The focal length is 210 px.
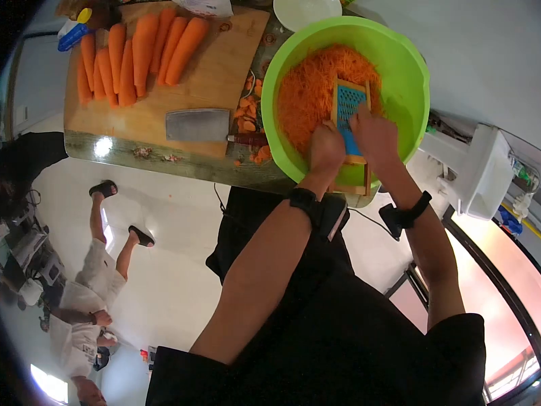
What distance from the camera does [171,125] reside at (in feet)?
1.604

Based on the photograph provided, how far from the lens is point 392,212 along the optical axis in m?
0.357

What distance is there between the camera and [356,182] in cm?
45.5

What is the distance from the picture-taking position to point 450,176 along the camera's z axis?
5.223 feet

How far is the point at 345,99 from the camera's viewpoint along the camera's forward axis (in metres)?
0.424

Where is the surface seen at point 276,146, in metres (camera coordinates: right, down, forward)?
(0.010, -0.105, 0.378)

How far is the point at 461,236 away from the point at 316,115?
2324 millimetres

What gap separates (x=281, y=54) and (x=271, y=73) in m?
0.038

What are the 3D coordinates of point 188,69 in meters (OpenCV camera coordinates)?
(-0.213, -0.325, 0.407)

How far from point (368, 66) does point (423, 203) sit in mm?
367

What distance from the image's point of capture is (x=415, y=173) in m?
1.879

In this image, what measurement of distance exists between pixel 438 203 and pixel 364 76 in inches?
91.57

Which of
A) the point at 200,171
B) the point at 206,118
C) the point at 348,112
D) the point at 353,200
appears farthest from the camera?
the point at 353,200

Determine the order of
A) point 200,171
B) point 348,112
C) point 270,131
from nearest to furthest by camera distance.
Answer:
point 270,131
point 348,112
point 200,171

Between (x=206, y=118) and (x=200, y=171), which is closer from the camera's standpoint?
(x=206, y=118)

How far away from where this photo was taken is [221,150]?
0.535 m

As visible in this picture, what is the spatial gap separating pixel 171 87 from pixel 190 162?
0.225 m

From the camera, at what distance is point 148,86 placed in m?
0.407

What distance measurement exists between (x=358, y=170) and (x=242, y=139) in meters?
0.302

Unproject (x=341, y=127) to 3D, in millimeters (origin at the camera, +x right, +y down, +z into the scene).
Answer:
(155, -169, 422)

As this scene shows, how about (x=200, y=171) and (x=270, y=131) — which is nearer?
(x=270, y=131)

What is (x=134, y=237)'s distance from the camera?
162.2 cm
